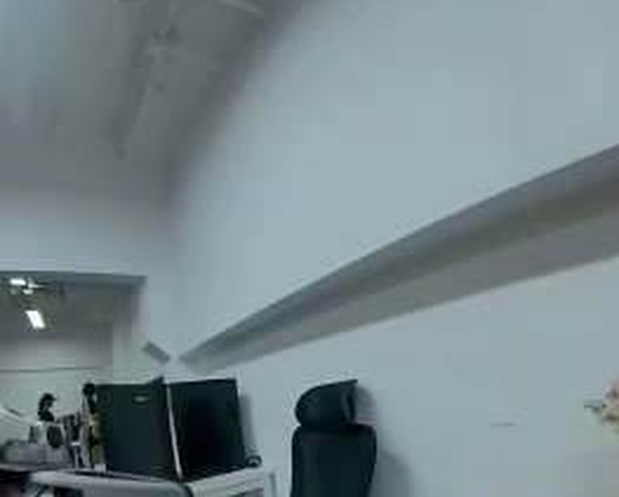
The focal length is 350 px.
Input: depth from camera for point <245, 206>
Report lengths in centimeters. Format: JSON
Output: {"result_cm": 180.5}
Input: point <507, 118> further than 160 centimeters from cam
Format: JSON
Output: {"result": false}
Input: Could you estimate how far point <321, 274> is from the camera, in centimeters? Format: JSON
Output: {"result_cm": 117.8}
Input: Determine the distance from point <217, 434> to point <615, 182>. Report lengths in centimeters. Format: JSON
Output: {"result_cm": 190.5}
